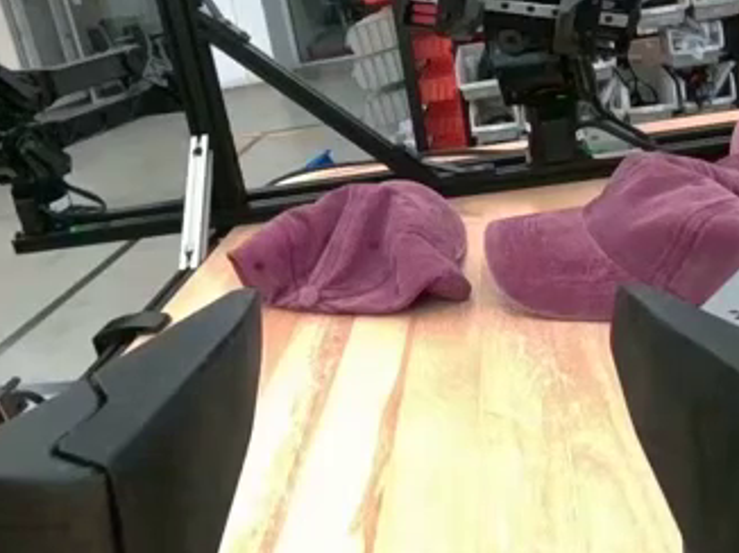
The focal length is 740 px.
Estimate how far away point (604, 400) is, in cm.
40.6
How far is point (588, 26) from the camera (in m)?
0.581
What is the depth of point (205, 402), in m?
0.080
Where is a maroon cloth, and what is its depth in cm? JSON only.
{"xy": [363, 250], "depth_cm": 60.0}
